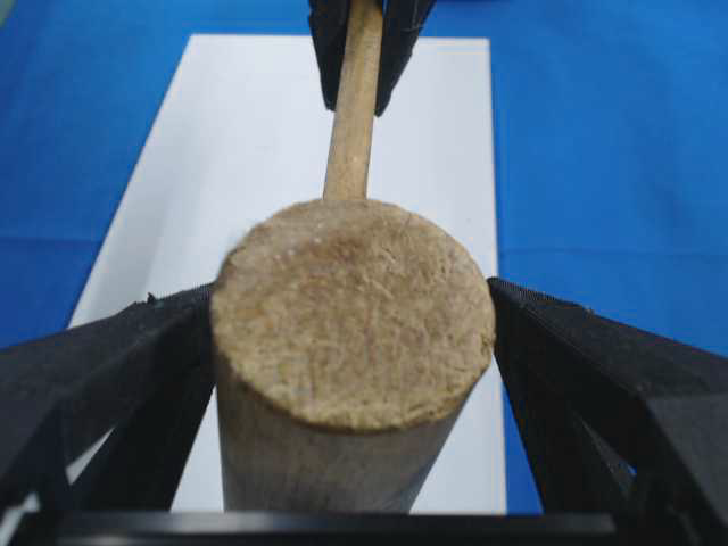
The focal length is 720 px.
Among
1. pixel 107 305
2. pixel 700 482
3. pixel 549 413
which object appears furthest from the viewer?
pixel 107 305

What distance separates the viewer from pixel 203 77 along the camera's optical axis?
49.9 centimetres

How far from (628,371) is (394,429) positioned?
35 mm

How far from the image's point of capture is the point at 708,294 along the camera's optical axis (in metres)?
0.367

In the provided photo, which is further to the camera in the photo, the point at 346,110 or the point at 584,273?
the point at 584,273

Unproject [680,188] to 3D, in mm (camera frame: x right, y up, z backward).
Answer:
(189, 47, -416)

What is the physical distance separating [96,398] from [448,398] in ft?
0.157

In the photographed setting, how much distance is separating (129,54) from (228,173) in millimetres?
162

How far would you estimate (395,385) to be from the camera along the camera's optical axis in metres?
0.095

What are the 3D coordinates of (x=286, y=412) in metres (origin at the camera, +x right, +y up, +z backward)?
(-0.008, -0.018, -0.092)

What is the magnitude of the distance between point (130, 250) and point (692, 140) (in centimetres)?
34.0

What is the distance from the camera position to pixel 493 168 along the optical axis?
1.389 ft

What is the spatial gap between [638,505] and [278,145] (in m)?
0.382

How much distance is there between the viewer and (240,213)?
16.21 inches

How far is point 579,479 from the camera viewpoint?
0.125m

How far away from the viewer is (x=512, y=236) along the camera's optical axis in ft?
1.303

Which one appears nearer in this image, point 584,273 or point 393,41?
point 393,41

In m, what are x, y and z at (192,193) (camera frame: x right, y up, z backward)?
(-0.094, 0.044, -0.424)

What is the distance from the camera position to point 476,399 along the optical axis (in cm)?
32.7

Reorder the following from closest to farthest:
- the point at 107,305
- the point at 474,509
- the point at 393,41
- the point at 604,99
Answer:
the point at 393,41 → the point at 474,509 → the point at 107,305 → the point at 604,99

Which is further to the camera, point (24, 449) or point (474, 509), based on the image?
point (474, 509)

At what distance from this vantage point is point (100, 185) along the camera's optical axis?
0.438m
